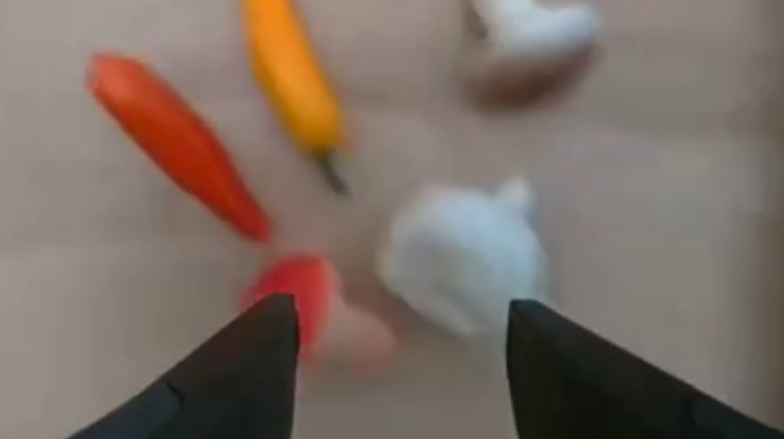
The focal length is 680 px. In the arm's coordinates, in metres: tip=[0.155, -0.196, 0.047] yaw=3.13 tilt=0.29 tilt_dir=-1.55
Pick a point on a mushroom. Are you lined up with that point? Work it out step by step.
Mushroom: pixel (530, 55)
Going straight down, the gripper lands at: (396, 281)
Error right in the picture ≈ 0.026 m
Error up in the picture ≈ 0.047 m
Picture right, in the arm's axes = (cos(yaw), sin(yaw)) = (cos(3.13), sin(3.13)) = (-1.000, 0.012)
Picture up, in the arm's axes = (-sin(yaw), cos(yaw)) = (-0.012, -1.000)
Move = error right × picture right + error up × picture up = 0.026 × (-1.000, 0.012) + 0.047 × (-0.012, -1.000) = (-0.027, -0.047) m
Target = tip + move = (0.155, -0.196) + (-0.027, -0.047) = (0.128, -0.243) m
Distance to move = √((-0.027)² + (-0.047)²) = 0.054 m
Lined up (within 0.02 m)? 0.054 ≥ 0.02, so no
